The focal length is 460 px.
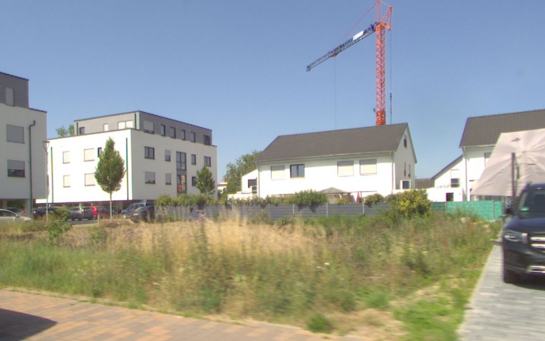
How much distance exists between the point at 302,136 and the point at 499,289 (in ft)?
151

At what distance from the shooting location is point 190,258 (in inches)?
253

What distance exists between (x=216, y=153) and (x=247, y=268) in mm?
62707

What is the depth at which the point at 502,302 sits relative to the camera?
6631mm

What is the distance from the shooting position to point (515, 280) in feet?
25.5

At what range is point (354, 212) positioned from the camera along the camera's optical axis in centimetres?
3183

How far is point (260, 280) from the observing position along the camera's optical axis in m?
6.30

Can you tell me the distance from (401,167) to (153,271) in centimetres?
4233

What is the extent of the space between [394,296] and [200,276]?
3.24m

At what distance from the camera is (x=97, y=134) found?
53.3 metres

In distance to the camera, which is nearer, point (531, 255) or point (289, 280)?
point (289, 280)

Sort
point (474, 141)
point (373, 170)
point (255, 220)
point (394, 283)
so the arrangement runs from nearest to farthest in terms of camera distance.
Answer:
1. point (394, 283)
2. point (255, 220)
3. point (474, 141)
4. point (373, 170)

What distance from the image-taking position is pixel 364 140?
156ft

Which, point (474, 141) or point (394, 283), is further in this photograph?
point (474, 141)

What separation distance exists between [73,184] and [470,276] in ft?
177

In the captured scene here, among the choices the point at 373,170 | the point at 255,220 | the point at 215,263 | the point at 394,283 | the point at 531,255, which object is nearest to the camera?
the point at 215,263

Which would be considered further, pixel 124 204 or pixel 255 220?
pixel 124 204

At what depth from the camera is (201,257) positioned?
6.47m

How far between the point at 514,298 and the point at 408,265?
2274 mm

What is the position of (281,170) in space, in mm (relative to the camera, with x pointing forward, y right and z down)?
(47889, 839, 5)

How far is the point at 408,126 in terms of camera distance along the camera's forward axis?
49.8 meters

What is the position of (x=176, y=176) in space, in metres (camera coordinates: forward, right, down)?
(59.04, -12.47, 0.75)

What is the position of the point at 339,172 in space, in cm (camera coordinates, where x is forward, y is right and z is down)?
(4534, 640, 23)
